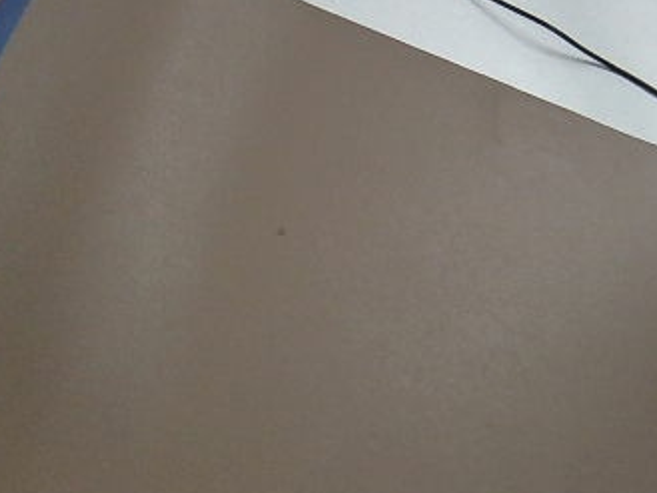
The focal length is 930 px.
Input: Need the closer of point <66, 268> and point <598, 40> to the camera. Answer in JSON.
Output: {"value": "point <66, 268>"}
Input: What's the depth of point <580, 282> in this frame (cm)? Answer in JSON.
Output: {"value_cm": 38.1}
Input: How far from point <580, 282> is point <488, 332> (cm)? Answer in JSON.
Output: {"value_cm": 5.3}
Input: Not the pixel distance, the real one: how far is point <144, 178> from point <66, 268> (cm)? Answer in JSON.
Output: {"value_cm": 4.5}
